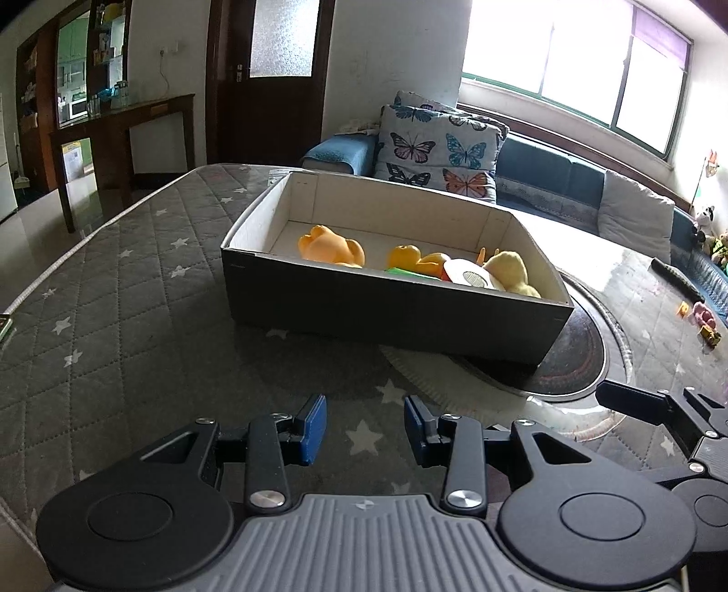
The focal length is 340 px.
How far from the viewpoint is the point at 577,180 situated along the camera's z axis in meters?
1.557

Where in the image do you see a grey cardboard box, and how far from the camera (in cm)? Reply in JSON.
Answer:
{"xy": [387, 313], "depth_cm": 24.8}

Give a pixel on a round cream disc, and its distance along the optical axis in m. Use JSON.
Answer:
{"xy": [471, 275], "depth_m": 0.270}

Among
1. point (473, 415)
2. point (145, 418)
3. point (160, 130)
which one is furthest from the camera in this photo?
point (160, 130)

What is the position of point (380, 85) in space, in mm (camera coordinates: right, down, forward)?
(75, -1360, 1614)

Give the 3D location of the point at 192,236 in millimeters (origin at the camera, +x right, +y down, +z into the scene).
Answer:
(-221, -107, 378)

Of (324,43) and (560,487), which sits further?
(324,43)

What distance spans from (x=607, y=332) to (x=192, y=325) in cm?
44.9

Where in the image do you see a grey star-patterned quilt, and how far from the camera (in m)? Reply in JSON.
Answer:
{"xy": [113, 310], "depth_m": 0.265}

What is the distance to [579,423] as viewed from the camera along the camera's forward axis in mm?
232

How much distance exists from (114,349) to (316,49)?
2071mm

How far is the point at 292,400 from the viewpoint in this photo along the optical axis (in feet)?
0.735

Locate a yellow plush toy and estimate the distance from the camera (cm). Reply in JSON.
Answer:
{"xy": [509, 270], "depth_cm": 27.7}

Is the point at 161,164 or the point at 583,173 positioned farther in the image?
the point at 161,164

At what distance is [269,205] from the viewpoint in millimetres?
312

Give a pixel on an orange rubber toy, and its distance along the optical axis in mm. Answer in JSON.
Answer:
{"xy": [329, 248], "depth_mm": 282}

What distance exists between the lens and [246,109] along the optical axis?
1952mm

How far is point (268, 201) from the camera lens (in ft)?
1.008

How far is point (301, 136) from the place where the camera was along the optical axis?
2.004 meters

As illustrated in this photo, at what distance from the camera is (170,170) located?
2.110 metres

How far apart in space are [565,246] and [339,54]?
1809 mm

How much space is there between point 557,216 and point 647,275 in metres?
1.388
